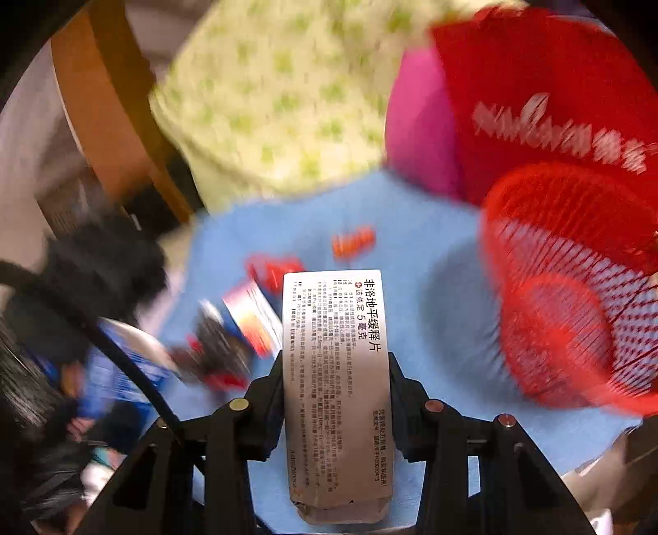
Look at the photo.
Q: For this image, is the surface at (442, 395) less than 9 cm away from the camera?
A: No.
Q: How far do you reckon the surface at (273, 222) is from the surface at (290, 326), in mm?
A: 616 mm.
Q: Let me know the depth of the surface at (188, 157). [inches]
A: 35.2 in.
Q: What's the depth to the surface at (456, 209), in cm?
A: 38.6 cm.
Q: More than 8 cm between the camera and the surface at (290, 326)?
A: Yes.
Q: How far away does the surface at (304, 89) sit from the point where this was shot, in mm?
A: 734 mm.
